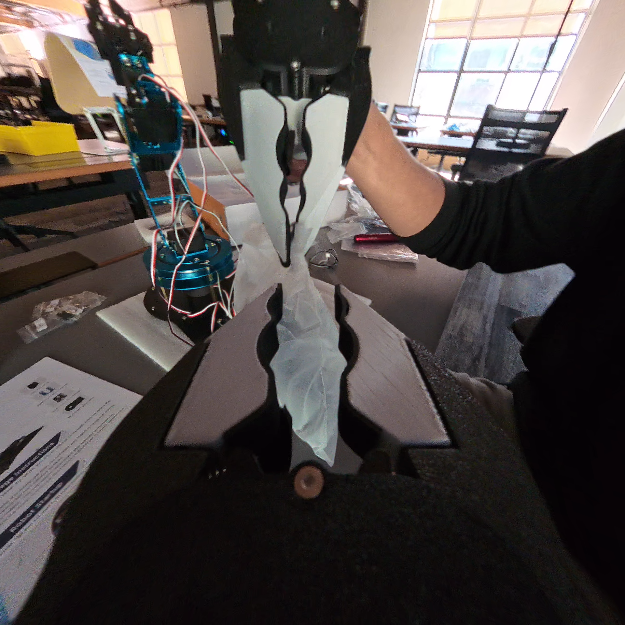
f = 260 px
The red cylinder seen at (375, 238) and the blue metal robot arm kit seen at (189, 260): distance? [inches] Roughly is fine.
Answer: Around 16 inches
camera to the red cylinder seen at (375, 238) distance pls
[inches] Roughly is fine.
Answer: Around 24 inches
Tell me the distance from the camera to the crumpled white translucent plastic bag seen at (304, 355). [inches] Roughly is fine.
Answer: Around 6 inches
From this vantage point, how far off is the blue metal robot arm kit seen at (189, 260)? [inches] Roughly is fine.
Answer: Around 14 inches
